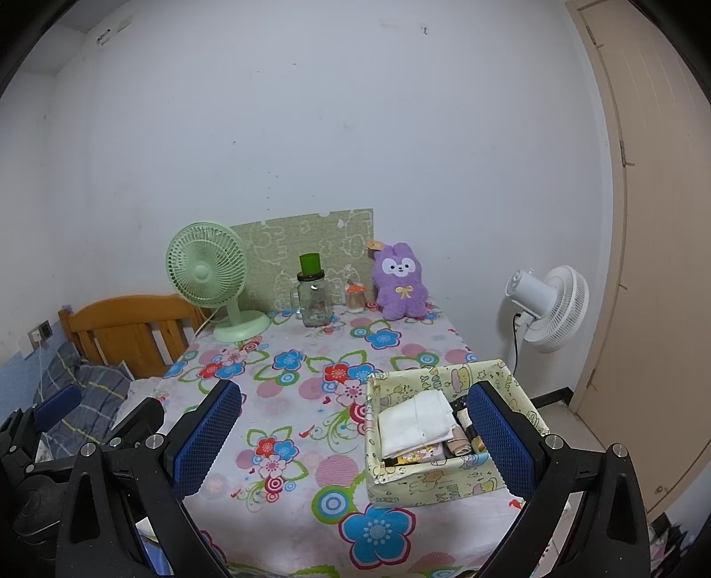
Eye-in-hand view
### Is the width of the purple plush rabbit larger than 30 centimetres?
1: Yes
2: No
2: No

### Does sliding the purple plush rabbit across to the pale yellow cartoon-print basket @ [416, 484] bring it closer to the camera or take it farther from the camera?
1: farther
2: closer
2: closer

### Which is it for the white cloth @ [423, 420] to reach the purple plush rabbit: farther from the camera, or closer to it?
1: closer
2: farther
2: farther

### With respect to the picture, does the pale yellow cartoon-print basket @ [416, 484] head down or up to reach the purple plush rabbit?
1: up
2: down
1: up

### In the image, is the purple plush rabbit down or up with respect to the white cloth @ [423, 420]?
1: down
2: up
2: up

